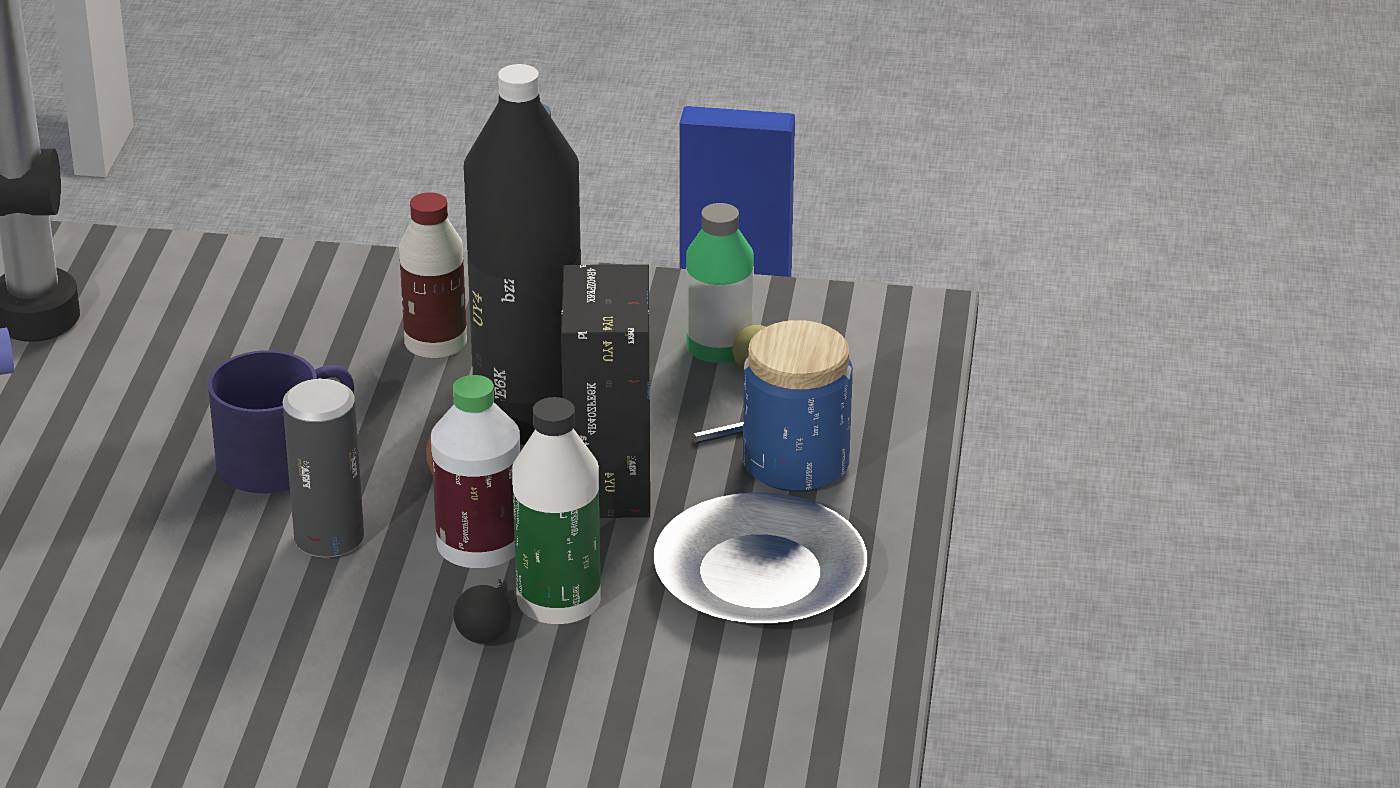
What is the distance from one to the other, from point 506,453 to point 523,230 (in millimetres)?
180

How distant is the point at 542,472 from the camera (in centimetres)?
235.2

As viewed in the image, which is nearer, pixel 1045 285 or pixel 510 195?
pixel 510 195

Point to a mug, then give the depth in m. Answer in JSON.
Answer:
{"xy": [257, 415], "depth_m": 2.510}

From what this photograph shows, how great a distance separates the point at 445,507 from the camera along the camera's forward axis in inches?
96.61

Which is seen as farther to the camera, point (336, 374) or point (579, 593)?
point (336, 374)

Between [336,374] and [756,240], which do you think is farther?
[756,240]

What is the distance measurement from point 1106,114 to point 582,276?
206.5 cm

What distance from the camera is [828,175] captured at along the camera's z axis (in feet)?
14.113

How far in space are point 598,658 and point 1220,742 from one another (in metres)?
1.173

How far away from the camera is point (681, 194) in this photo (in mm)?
3987

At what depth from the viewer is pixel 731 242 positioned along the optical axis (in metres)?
2.651

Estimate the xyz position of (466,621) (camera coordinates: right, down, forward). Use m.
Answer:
(-0.169, 0.165, 2.377)

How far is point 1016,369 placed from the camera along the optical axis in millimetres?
3934

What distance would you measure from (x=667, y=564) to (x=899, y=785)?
0.923 ft

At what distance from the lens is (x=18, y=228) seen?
2.674m

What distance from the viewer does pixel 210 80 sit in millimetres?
4503

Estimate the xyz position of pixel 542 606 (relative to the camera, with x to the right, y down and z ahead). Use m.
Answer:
(-0.116, 0.156, 2.413)
